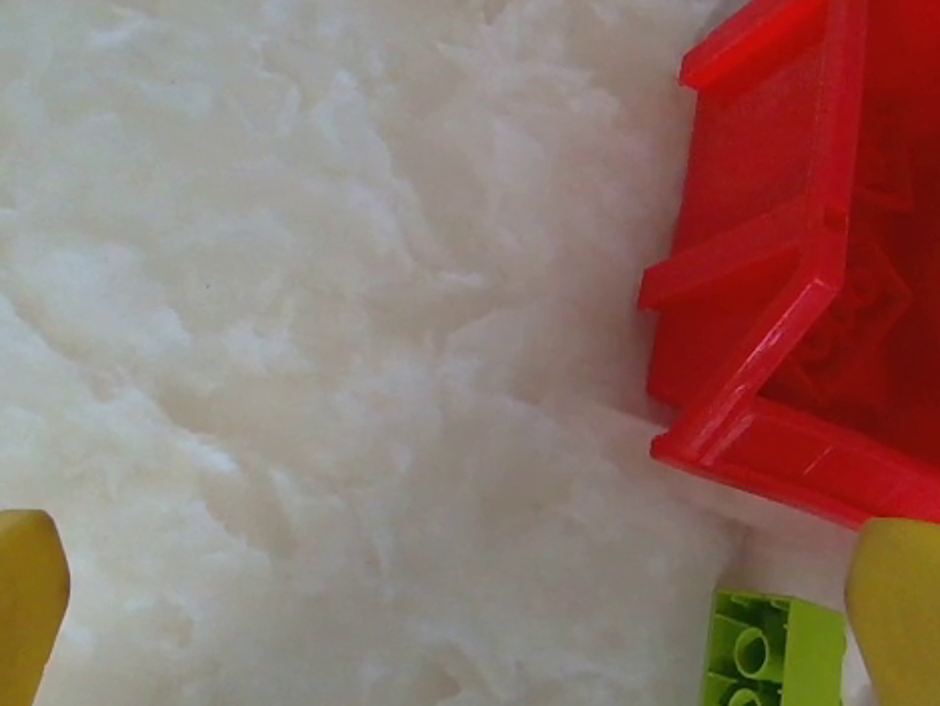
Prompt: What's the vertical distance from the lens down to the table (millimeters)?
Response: 207 millimetres

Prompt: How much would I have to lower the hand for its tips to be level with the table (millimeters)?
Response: 115 millimetres

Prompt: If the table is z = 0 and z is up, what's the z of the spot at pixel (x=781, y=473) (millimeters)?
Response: 35 millimetres

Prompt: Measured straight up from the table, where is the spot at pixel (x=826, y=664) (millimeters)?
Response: 32 millimetres

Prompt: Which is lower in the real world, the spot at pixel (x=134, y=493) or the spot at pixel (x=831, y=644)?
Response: the spot at pixel (x=134, y=493)

